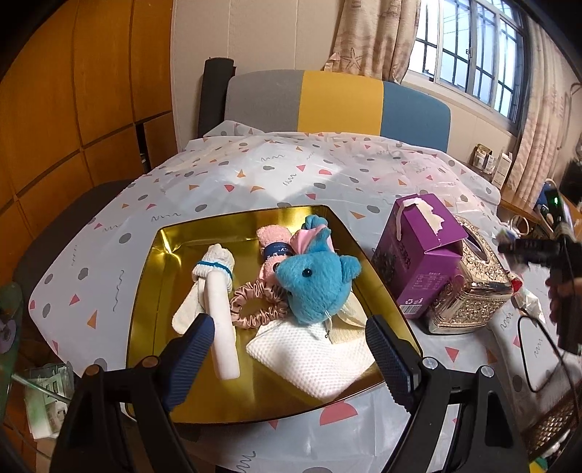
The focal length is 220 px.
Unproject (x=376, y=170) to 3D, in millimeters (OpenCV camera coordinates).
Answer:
(299, -285, 683)

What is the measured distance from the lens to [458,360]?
0.699 feet

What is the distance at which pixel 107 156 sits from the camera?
29.35 inches

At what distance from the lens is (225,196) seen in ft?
1.565

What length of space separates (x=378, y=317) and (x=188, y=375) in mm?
92

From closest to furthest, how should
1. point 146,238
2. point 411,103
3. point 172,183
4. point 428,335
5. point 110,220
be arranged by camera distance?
point 428,335 → point 146,238 → point 110,220 → point 172,183 → point 411,103

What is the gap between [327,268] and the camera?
20.5 centimetres

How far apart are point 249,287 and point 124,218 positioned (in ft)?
1.398

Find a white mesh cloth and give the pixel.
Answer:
(313,356)

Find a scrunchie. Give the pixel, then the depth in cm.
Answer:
(254,306), 27.0 cm

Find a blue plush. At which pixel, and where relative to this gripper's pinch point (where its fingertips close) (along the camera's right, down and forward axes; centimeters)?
(317, 283), offset (2.6, -0.8, 7.1)

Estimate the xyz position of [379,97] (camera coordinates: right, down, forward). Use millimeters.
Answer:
(422, -730, 790)

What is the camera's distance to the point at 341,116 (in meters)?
0.868

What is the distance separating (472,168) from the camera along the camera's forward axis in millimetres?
1003

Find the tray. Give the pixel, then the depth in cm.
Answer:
(175, 246), 34.3 cm

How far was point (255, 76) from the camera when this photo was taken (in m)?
0.847

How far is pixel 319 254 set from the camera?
0.219 metres

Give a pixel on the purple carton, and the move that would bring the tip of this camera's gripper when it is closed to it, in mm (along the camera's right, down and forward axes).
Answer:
(418, 251), offset (133, -37, 71)

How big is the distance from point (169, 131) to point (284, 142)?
105.6 centimetres

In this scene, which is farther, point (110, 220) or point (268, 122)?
point (268, 122)

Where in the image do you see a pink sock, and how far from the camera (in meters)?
[271, 246], 0.297 meters

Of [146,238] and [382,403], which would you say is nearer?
[382,403]

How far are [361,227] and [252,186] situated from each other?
0.840ft
